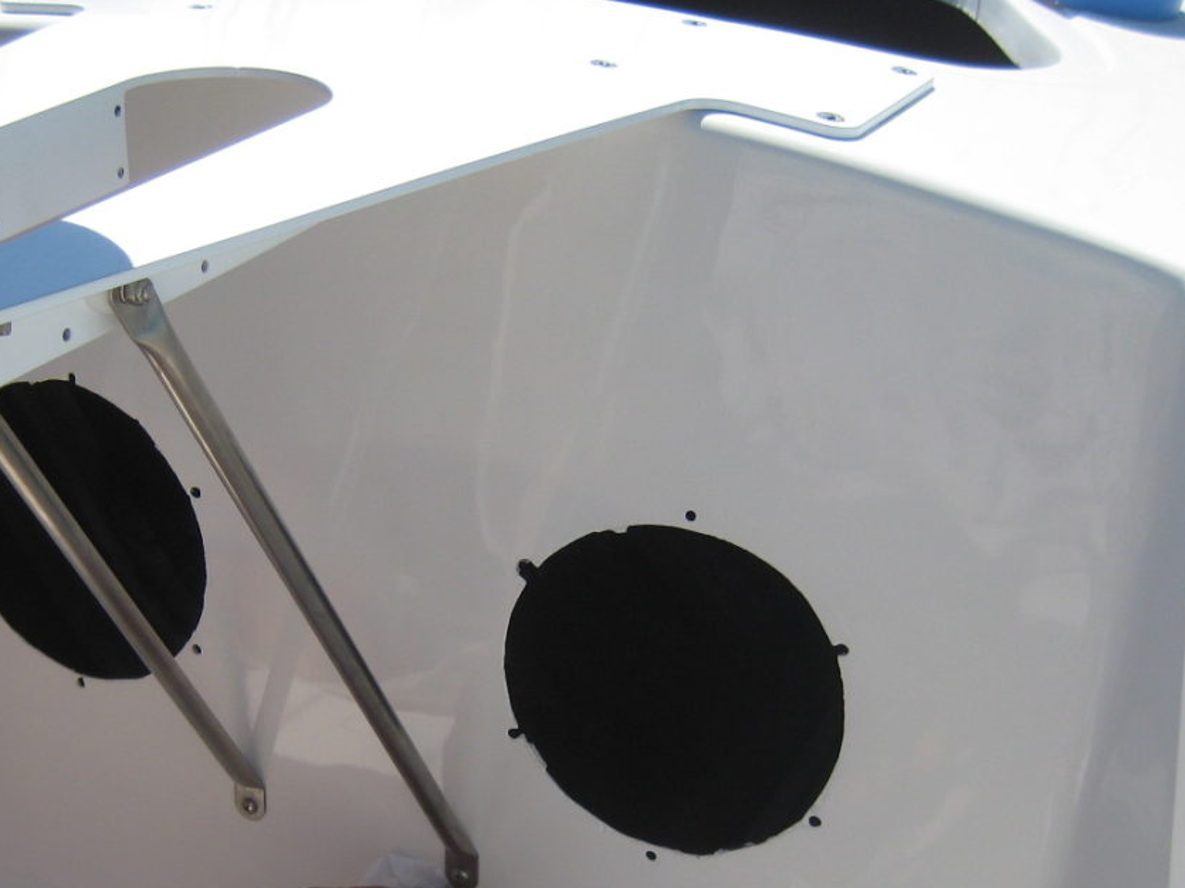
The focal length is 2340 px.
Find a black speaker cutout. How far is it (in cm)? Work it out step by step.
Position in the image: (674, 688)
Endpoints: (522, 566), (818, 799)
Size in pixels = sqrt((818 - 522)^2 + (799 - 566)^2) = 377 px
Actual size ≈ 18.4 cm
Distance from the camera = focal length * actual size / size in pixels = 2340 * 18.4 / 377 = 114.2 cm
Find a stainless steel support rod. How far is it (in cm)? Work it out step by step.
Position in the image: (290, 562)
Endpoints: (127, 288), (474, 884)
Size in pixels = sqrt((474 - 127)^2 + (884 - 288)^2) = 690 px
Actual size ≈ 31.6 cm
Distance from the camera = focal length * actual size / size in pixels = 2340 * 31.6 / 690 = 107.2 cm
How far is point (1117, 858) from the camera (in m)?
1.044
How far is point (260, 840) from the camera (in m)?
1.340
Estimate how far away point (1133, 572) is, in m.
1.013
